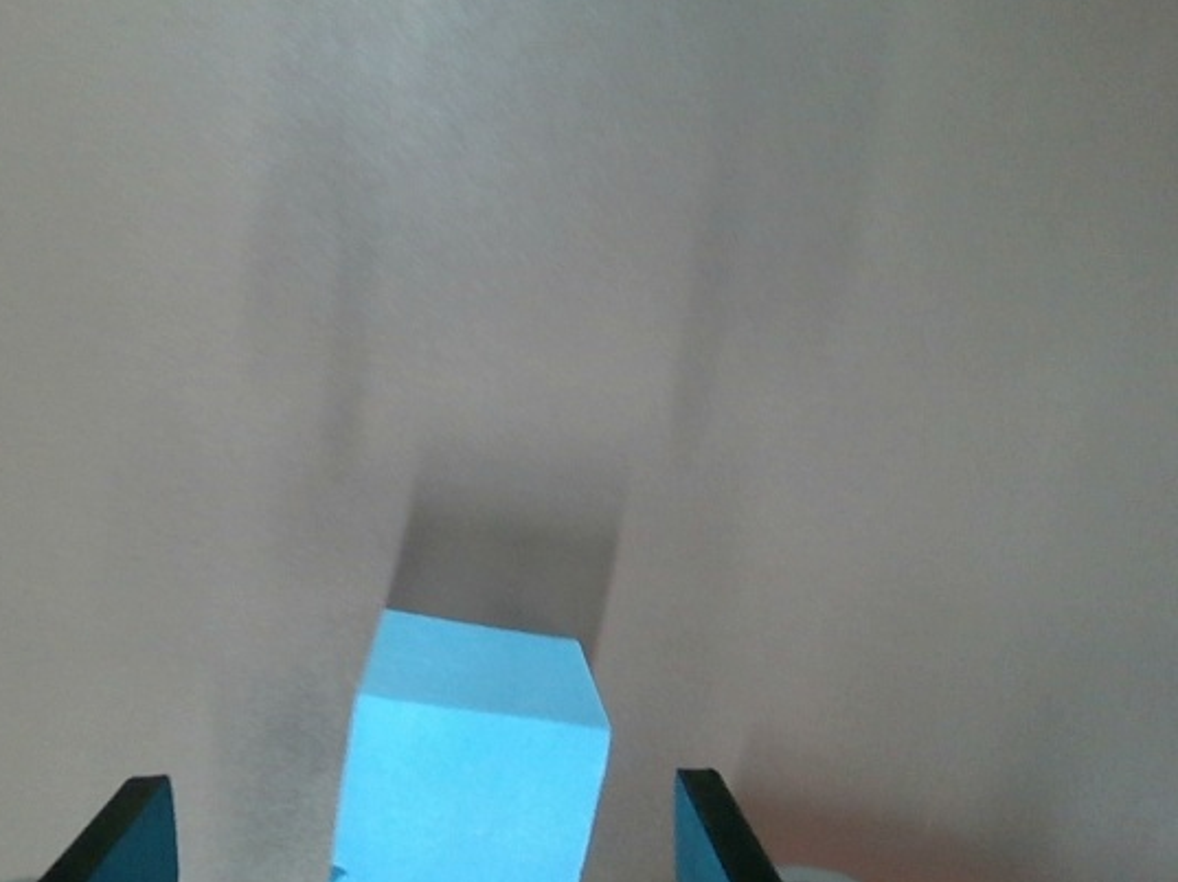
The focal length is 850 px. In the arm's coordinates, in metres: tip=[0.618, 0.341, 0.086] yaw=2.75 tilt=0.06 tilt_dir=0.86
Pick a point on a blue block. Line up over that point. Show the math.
Blue block: at (479, 729)
Spot straight below the gripper: (435, 715)
Error right in the picture ~ 0.010 m
Error up in the picture ~ -0.004 m
Picture right, in the arm's axes = (cos(yaw), sin(yaw)) = (cos(2.75), sin(2.75)) = (-0.924, 0.382)
Picture up, in the arm's axes = (-sin(yaw), cos(yaw)) = (-0.382, -0.924)
Move = error right * picture right + error up * picture up = 0.010 * (-0.924, 0.382) + (-0.004) * (-0.382, -0.924) = (-0.008, 0.008) m
Goal = tip + move = (0.618, 0.341) + (-0.008, 0.008) = (0.610, 0.349) m
Distance to move = sqrt((-0.008)**2 + 0.008**2) = 0.011 m
Lined up already (within 0.02 m)? 0.011 < 0.02, so yes
